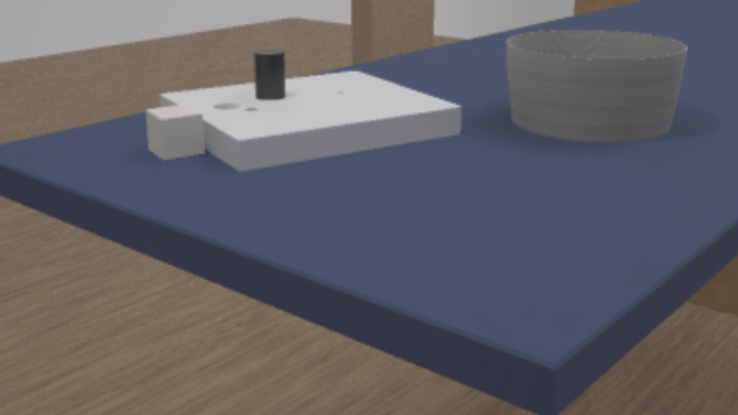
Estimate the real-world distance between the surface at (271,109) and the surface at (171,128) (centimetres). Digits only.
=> 10
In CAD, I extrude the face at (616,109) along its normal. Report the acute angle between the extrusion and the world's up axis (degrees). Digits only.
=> 83
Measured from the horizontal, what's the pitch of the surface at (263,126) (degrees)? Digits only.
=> 1
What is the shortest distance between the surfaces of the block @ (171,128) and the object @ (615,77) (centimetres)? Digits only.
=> 28
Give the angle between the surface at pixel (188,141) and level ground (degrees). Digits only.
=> 90
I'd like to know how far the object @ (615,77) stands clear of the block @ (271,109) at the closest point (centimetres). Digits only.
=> 6
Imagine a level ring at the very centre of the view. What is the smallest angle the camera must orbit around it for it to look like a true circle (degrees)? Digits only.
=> 70
